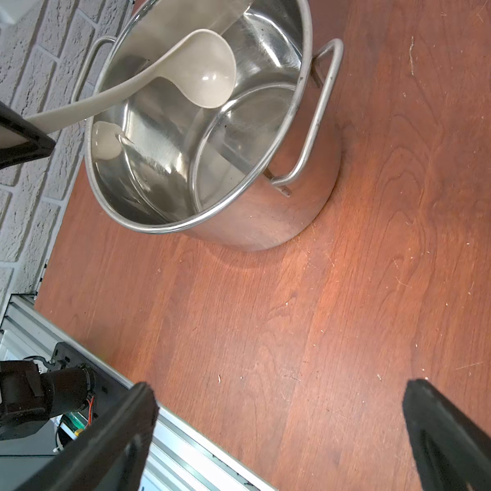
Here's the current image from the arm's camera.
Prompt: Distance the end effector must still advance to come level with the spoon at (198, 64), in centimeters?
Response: 36.3 centimeters or so.

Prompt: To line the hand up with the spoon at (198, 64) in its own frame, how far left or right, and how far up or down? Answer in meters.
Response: You'd move 0.115 meters left and 0.121 meters up.

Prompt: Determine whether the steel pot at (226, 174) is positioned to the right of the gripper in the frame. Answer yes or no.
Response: No.

